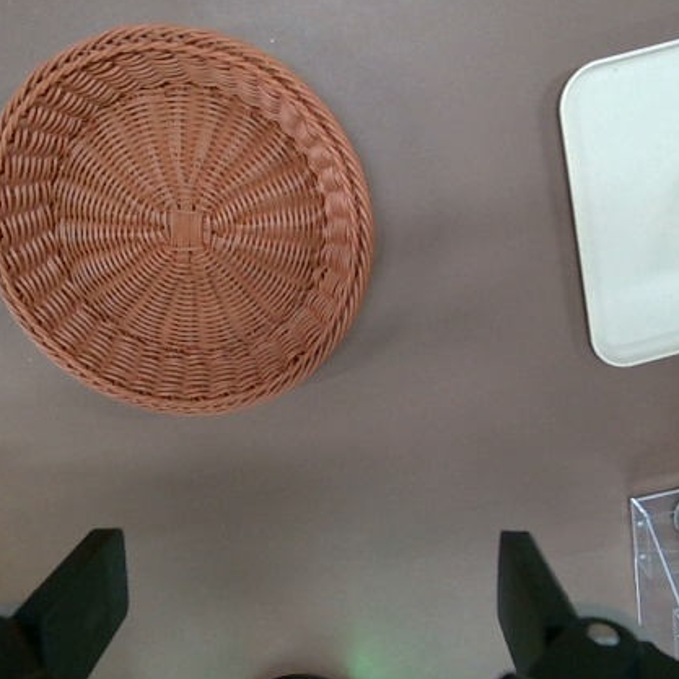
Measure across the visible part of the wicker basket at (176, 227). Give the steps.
True size ≈ 28.7 cm
Opposite edges: (176, 28), (176, 411)
Size in the image = 411 - 28 = 383 px
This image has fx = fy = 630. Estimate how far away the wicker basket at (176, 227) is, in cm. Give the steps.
Distance = focal length · true size / size in the image = 630 · 28.7 / 383 = 47.2 cm
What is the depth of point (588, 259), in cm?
54.8
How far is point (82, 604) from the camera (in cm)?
12.5
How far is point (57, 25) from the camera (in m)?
0.471
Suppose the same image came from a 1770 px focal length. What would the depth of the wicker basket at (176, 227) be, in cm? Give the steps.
Distance = focal length · true size / size in the image = 1770 · 28.7 / 383 = 132.6 cm
